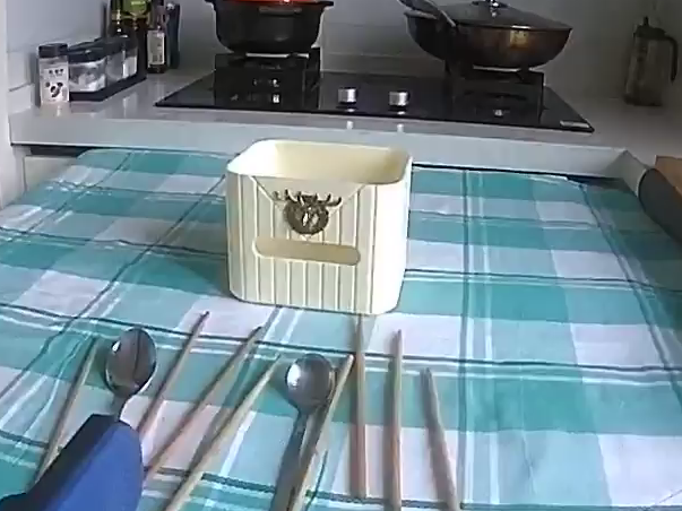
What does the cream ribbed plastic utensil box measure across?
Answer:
16.2 centimeters.
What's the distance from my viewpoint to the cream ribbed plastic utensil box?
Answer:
60.1 centimeters.
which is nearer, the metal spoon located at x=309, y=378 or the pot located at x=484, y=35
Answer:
The metal spoon.
